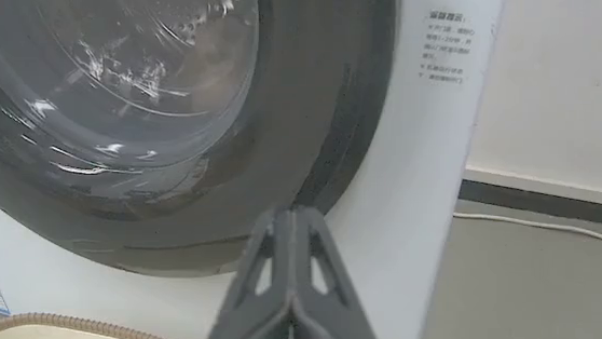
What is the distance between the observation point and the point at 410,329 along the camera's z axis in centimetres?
49.2

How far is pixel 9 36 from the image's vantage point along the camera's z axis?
1.634 ft

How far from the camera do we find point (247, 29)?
16.50 inches

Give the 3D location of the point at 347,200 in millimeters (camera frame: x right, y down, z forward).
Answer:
(39, 26, 440)

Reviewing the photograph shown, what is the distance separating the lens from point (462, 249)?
2.976ft

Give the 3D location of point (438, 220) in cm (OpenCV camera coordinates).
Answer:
(10.9, 4.1, 42.3)

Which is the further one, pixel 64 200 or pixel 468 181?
pixel 468 181

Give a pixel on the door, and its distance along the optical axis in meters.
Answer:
(98,15), 0.473 meters

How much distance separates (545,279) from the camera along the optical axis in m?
0.852

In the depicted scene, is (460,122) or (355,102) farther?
(460,122)

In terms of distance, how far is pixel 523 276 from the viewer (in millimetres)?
855

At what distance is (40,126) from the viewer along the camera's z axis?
0.505m

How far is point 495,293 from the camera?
0.824 meters

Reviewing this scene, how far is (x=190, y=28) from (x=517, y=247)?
0.708 metres

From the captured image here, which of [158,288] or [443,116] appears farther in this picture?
[158,288]

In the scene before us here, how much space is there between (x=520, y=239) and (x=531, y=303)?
0.159 metres

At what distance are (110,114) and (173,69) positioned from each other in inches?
3.86
